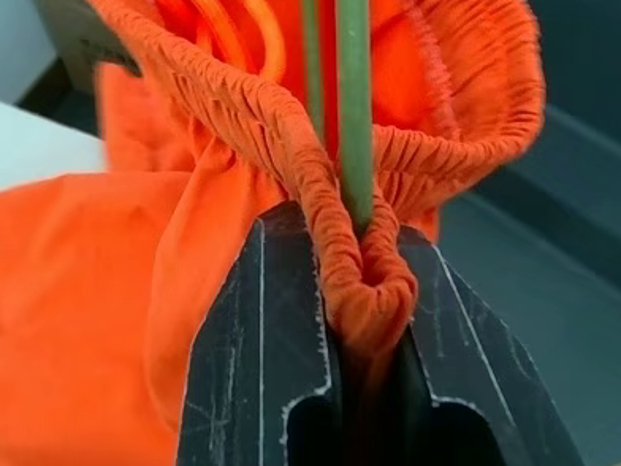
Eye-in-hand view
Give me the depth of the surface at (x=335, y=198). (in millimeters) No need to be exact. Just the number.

73

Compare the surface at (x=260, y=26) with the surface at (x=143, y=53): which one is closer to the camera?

surface at (x=143, y=53)

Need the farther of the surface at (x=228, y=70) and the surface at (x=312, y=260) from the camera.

surface at (x=228, y=70)

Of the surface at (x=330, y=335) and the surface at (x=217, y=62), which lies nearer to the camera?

surface at (x=330, y=335)

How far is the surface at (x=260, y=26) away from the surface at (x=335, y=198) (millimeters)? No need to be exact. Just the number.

77

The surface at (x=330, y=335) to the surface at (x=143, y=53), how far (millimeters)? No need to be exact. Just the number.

67

